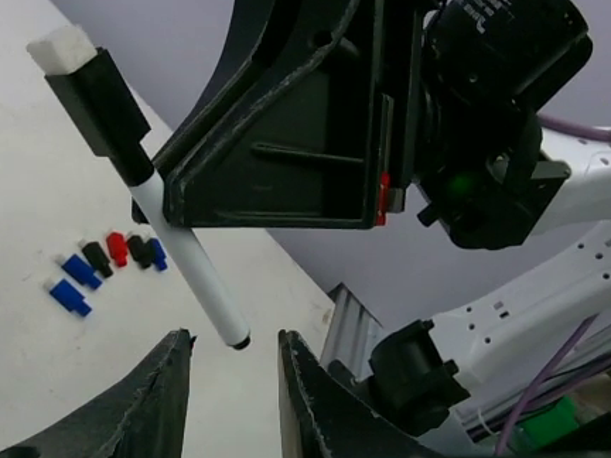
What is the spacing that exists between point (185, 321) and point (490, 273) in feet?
1.575

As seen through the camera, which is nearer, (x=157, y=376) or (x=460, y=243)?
(x=157, y=376)

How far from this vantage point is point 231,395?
0.496m

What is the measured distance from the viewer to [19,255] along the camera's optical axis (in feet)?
1.346

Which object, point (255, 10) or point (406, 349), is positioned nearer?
point (255, 10)

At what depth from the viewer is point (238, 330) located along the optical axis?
0.167 meters

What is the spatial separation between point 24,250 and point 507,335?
407 mm

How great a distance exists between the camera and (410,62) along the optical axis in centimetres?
20.7

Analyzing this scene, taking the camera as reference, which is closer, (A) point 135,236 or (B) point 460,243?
(B) point 460,243

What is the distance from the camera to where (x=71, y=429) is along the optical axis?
0.259ft

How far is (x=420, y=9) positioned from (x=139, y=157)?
0.127 metres

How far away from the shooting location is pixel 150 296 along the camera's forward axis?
0.499m

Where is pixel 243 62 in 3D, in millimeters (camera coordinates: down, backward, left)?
(-57, -191, 21)

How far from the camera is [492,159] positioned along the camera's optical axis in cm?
29.7

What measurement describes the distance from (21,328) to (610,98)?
26.74 inches

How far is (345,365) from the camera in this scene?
695 mm

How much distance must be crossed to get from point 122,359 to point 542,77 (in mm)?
347

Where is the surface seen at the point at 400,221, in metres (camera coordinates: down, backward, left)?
(-0.011, -0.808, -0.137)

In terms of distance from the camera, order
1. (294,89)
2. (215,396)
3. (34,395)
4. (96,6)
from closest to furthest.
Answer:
1. (294,89)
2. (34,395)
3. (215,396)
4. (96,6)

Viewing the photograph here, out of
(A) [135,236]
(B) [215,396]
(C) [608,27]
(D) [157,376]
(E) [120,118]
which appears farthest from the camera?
(C) [608,27]

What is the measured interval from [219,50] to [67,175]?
0.333 m

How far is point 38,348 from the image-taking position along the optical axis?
1.215 feet

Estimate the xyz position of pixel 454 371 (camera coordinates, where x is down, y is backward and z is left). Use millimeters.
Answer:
(125, -489, -131)
